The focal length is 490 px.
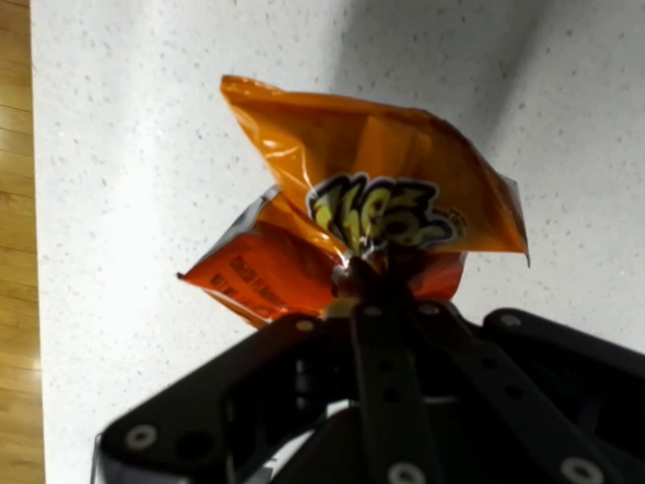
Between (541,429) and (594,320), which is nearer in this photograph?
(541,429)

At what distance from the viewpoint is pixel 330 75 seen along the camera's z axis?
25.4 cm

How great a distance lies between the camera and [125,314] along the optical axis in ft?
1.09

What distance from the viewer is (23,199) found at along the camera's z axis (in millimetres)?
1239

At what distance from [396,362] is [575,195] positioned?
243 millimetres

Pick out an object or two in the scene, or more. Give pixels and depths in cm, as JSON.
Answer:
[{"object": "packet", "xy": [386, 148], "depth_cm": 13.8}]

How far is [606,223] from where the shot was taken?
1.007 ft

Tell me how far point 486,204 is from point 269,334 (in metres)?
0.08

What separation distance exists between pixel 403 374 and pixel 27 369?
5.958 ft

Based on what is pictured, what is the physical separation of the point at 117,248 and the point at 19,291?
4.409ft

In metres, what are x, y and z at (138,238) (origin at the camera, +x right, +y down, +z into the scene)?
(-0.115, -0.002, 0.300)

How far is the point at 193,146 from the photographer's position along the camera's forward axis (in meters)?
0.27

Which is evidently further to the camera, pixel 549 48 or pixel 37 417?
pixel 37 417

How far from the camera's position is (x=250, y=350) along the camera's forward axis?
0.11 meters

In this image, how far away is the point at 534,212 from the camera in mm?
301

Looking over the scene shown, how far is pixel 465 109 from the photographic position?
0.27 m

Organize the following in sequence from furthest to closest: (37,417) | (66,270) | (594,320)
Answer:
(37,417)
(594,320)
(66,270)

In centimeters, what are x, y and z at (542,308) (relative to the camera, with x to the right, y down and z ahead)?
(14.6, 4.4, 34.0)
